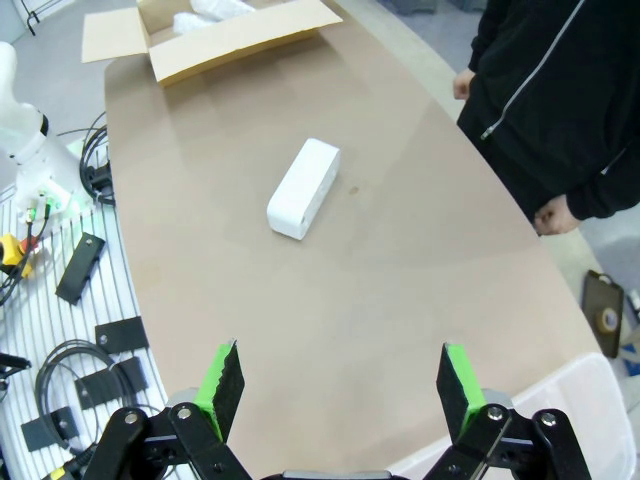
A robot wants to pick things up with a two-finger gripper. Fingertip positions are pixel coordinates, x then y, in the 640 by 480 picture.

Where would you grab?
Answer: [[276, 180], [338, 192]]

